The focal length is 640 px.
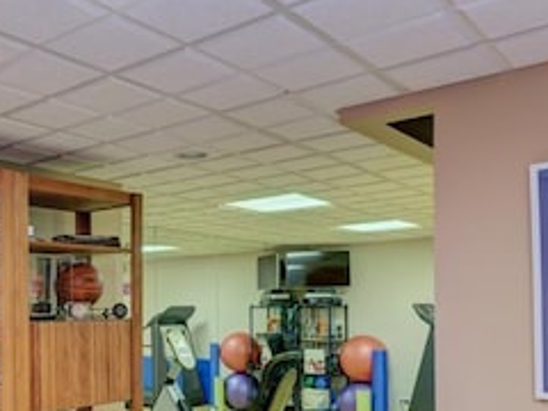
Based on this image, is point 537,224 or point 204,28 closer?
point 204,28

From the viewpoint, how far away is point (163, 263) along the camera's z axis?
10765mm

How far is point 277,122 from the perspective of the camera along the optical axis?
10.2 feet

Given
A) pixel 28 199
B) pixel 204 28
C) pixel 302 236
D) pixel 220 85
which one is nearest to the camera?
pixel 204 28

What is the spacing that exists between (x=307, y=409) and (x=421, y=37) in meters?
7.19

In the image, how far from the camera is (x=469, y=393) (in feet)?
8.81

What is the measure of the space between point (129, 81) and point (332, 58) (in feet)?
2.33

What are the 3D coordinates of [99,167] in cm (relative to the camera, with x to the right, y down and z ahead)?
(-105, -23, 379)

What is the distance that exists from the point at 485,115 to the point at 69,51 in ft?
5.16

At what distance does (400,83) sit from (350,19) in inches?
26.9

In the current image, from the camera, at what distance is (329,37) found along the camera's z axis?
224 cm

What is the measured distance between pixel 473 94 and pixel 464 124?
0.36 ft

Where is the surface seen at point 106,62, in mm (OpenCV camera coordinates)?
(-585, -490, 2230)

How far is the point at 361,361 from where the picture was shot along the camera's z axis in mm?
8521

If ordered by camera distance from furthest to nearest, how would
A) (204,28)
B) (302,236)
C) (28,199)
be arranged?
(302,236) > (28,199) > (204,28)

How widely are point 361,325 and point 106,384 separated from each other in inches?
243

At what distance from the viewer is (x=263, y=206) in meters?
5.51

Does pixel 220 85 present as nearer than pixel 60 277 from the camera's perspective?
Yes

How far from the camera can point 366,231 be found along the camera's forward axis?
25.8 ft

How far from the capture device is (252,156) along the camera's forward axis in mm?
3718

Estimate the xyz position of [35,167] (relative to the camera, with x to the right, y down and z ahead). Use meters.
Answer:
(-1.41, -0.24, 3.68)

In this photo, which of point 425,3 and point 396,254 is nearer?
point 425,3

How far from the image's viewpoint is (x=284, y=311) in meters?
9.31
